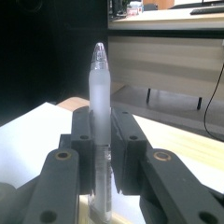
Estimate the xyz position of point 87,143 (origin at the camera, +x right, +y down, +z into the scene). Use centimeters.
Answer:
(-0.9, 1.1, 7.3)

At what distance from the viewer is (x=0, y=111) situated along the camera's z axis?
1080 mm

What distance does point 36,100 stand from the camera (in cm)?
125.4

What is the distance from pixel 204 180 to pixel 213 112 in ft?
4.998

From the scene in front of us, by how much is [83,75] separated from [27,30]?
470 millimetres

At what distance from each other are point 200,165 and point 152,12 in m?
1.632

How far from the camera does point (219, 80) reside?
1.304 metres

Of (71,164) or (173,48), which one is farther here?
(173,48)

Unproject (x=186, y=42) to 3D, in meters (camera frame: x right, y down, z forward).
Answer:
(0.446, -0.427, 1.318)

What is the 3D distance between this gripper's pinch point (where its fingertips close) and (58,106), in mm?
445

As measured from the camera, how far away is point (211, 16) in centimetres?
117.4

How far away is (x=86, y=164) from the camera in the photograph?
0.248 feet

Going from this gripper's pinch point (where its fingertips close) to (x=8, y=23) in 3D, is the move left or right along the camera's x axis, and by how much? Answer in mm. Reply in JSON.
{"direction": "left", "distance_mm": 554}

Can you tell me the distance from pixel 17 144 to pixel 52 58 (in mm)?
1036

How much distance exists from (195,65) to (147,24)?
397 millimetres

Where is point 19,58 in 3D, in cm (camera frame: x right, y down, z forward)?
(-53.9, -31.3, 111.2)

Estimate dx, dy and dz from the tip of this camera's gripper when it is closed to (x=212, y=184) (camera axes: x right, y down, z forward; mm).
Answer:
(147, 96, 196)

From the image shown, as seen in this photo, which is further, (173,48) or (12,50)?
(173,48)

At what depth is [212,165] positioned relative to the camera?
36.7 centimetres

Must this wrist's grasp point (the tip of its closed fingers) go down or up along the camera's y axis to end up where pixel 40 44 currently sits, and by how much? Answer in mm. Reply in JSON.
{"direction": "up", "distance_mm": 433}

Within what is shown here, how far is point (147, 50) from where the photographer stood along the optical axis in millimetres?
1480

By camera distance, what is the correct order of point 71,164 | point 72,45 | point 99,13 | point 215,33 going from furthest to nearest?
point 72,45
point 99,13
point 215,33
point 71,164

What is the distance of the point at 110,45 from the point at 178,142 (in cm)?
134.3

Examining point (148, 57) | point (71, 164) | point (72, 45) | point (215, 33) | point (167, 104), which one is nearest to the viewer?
point (71, 164)

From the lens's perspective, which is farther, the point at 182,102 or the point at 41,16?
the point at 182,102

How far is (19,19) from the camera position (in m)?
1.085

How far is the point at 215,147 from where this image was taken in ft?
1.325
